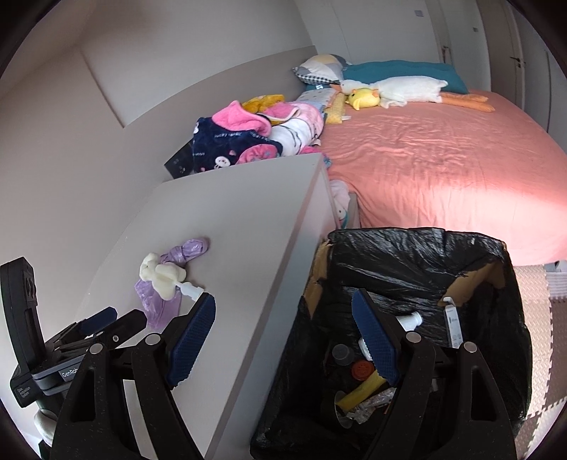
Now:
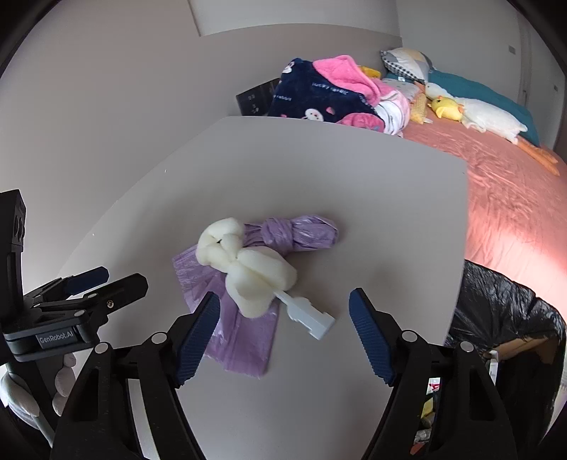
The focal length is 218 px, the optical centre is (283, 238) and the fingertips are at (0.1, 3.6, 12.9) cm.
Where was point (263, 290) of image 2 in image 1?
[168, 283]
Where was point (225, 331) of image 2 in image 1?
[156, 309]
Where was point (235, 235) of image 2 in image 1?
[153, 261]
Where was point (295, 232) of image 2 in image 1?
[183, 250]
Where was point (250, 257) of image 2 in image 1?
[158, 268]
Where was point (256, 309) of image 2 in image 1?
[168, 294]
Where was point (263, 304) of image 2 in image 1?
[171, 291]
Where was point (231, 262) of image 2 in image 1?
[151, 273]
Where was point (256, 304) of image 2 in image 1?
[167, 291]
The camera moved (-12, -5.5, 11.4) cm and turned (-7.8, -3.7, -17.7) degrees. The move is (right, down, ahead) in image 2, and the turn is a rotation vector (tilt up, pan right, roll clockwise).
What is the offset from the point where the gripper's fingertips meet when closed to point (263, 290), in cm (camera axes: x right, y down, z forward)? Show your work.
Match in image 1: (168, 283)
Lens distortion: too large to triangulate
Depth ≈ 13.5 cm
Right of the camera = (x − centre x) × depth ÷ focal length = (263 − 283) × 13.5 ÷ 218 = -1.2 cm
Down from the camera = (y − centre y) × depth ÷ focal length = (290 − 238) × 13.5 ÷ 218 = 3.2 cm
Offset = (right, down, depth) − fingertips = (-1.2, 3.2, 13.5) − (0.1, 3.6, 12.9) = (-1.3, -0.4, 0.6) cm
Between the fingers? maybe
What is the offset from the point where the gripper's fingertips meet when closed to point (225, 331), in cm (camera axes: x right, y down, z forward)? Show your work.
Match in image 1: (156, 309)
Lens distortion: large, but it mostly cancels out here
Without the rotation = (156, 309) rotated by (7.8, 3.7, 17.7) degrees = (166, 239)
Parallax in y = 239 − 331 = -92 px
Pixels from centre = 239 − 238 = 1 px
Depth = (focal length × move down − pixels from centre × move ahead) ÷ parallax = (218 × (-5.5) − 1 × 11.4) ÷ (-92) = (-1199 − 11.4) ÷ (-92) = -1210.4 ÷ (-92) = 13.2 cm
Right of the camera ≈ -3.9 cm
Down from the camera ≈ 6.2 cm
Offset = (right, down, depth) − fingertips = (-3.9, 6.2, 13.2) − (0.1, 3.6, 12.9) = (-4.0, 2.6, 0.3) cm
Between the fingers? no
